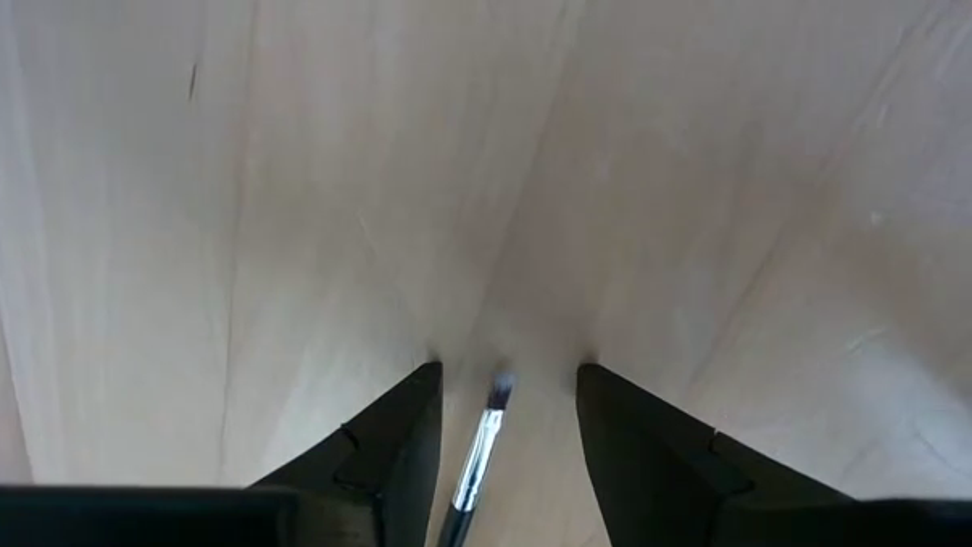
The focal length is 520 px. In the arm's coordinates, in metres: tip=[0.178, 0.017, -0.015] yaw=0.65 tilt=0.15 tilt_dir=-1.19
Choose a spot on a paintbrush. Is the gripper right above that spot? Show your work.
Paintbrush: at (477, 455)
Where the gripper would land: (509, 386)
Error right in the picture ≈ -0.006 m
Error up in the picture ≈ -0.018 m
Picture right, in the arm's axes = (cos(yaw), sin(yaw)) = (cos(0.65), sin(0.65)) = (0.796, 0.605)
Picture up, in the arm's axes = (-sin(yaw), cos(yaw)) = (-0.605, 0.796)
Move = error right * picture right + error up * picture up = -0.006 * (0.796, 0.605) + (-0.018) * (-0.605, 0.796) = (0.006, -0.018) m
Goal = tip + move = (0.178, 0.017) + (0.006, -0.018) = (0.184, -0.001) m
Length of the move = sqrt(0.006^2 + (-0.018)^2) = 0.019 m
Lined up (within 0.02 m)? 0.019 < 0.02, so yes
